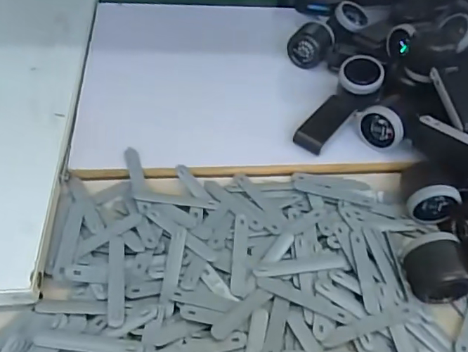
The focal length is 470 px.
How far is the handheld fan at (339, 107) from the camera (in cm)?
62.2
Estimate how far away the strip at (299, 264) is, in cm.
48.5
